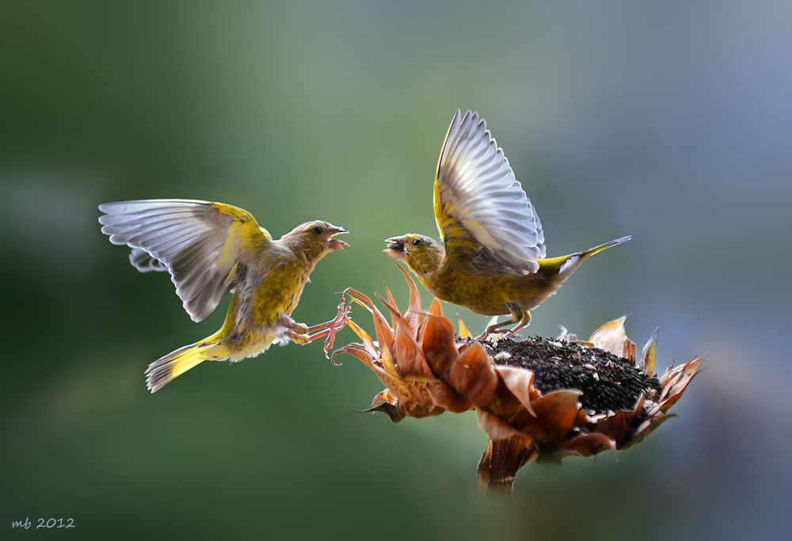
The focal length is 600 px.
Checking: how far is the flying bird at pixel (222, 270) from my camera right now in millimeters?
377 mm

